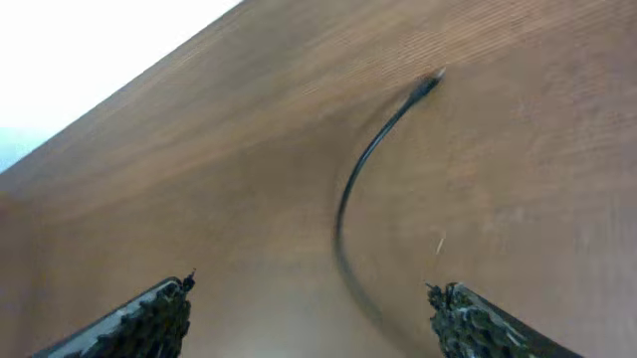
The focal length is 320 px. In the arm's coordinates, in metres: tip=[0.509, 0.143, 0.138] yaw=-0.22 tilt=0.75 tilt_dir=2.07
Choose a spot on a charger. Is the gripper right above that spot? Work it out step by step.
Charger: at (427, 86)
Spot straight below the gripper: (430, 249)
Error right in the picture: about 0.001 m
Error up in the picture: about 0.117 m
Picture right, in the arm's axes = (cos(yaw), sin(yaw)) = (cos(-0.22), sin(-0.22)) = (0.976, -0.218)
Picture up, in the arm's axes = (-sin(yaw), cos(yaw)) = (0.218, 0.976)
Move = error right * picture right + error up * picture up = 0.001 * (0.976, -0.218) + 0.117 * (0.218, 0.976) = (0.026, 0.114) m
Target = tip + move = (0.509, 0.143) + (0.026, 0.114) = (0.535, 0.257) m
Distance to move = sqrt(0.026^2 + 0.114^2) = 0.117 m
Lined up (within 0.02 m)? 0.117 >= 0.02, so no
